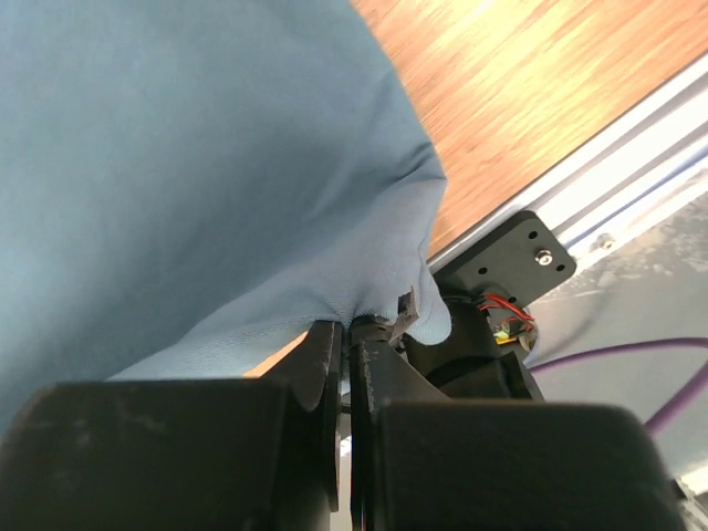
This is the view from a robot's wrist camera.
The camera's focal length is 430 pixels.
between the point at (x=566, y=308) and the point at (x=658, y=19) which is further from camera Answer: The point at (x=566, y=308), it's more distant.
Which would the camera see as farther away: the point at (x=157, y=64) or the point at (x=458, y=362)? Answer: The point at (x=458, y=362).
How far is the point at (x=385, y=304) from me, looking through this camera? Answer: It's about 5.5 inches away.
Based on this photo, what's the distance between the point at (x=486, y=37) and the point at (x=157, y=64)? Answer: Close to 6.4 inches.
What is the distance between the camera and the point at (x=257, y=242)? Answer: I'd say 10.7 inches.
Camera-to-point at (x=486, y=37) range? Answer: 8.5 inches or so.
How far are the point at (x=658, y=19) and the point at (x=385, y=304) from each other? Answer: Roughly 8.5 inches.
